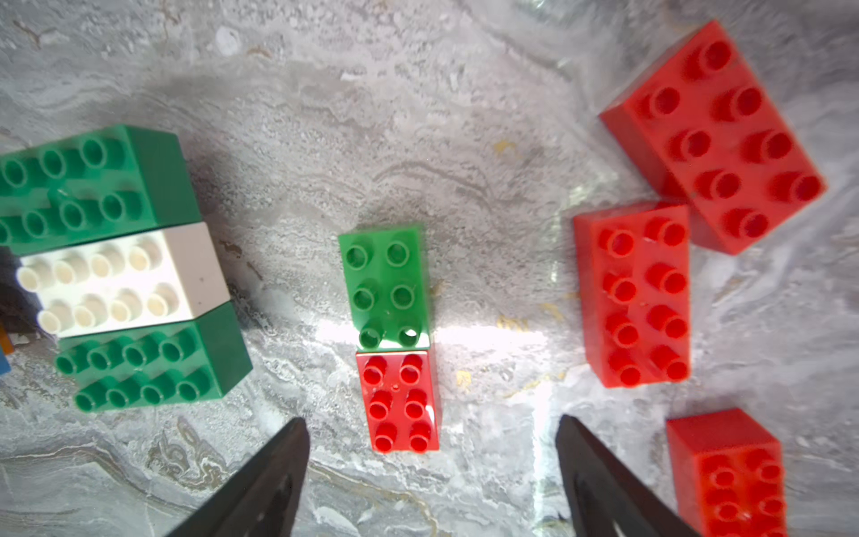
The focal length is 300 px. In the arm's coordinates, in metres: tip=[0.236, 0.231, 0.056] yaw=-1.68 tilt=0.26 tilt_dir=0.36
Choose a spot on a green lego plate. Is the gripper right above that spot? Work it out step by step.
Green lego plate: at (383, 260)
Spot straight below the gripper: (445, 349)
Offset right in the picture ≈ -0.023 m
Offset up in the picture ≈ 0.045 m
Picture right, in the arm's axes = (cos(yaw), sin(yaw)) = (cos(-1.68), sin(-1.68)) = (-0.109, -0.994)
Picture up, in the arm's axes = (-sin(yaw), cos(yaw)) = (0.994, -0.109)
Move = offset right · picture right + offset up · picture up = -0.023 · (-0.109, -0.994) + 0.045 · (0.994, -0.109) = (0.047, 0.018) m
Goal = tip + move = (0.236, 0.231) + (0.047, 0.018) = (0.283, 0.249) m
Distance to move = √(0.047² + 0.018²) = 0.050 m
Lined up (within 0.02 m)? 0.050 ≥ 0.02, so no
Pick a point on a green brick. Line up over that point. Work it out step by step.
Green brick: at (99, 185)
Spot straight below the gripper: (445, 349)
Offset right in the picture ≈ -0.115 m
Offset up in the picture ≈ 0.071 m
Picture right, in the arm's axes = (cos(yaw), sin(yaw)) = (cos(-1.68), sin(-1.68)) = (-0.109, -0.994)
Picture up, in the arm's axes = (-sin(yaw), cos(yaw)) = (0.994, -0.109)
Move = offset right · picture right + offset up · picture up = -0.115 · (-0.109, -0.994) + 0.071 · (0.994, -0.109) = (0.083, 0.107) m
Goal = tip + move = (0.236, 0.231) + (0.083, 0.107) = (0.319, 0.338) m
Distance to move = √(0.083² + 0.107²) = 0.135 m
Already lined up (within 0.02 m)? 0.135 ≥ 0.02, so no
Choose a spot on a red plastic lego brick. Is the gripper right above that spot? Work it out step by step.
Red plastic lego brick: at (696, 124)
Spot straight below the gripper: (445, 349)
Offset right in the picture ≈ 0.081 m
Offset up in the picture ≈ 0.090 m
Picture right, in the arm's axes = (cos(yaw), sin(yaw)) = (cos(-1.68), sin(-1.68)) = (-0.109, -0.994)
Picture up, in the arm's axes = (-sin(yaw), cos(yaw)) = (0.994, -0.109)
Move = offset right · picture right + offset up · picture up = 0.081 · (-0.109, -0.994) + 0.090 · (0.994, -0.109) = (0.081, -0.090) m
Goal = tip + move = (0.236, 0.231) + (0.081, -0.090) = (0.317, 0.141) m
Distance to move = √(0.081² + (-0.090)²) = 0.121 m
Lined up (within 0.02 m)? 0.121 ≥ 0.02, so no
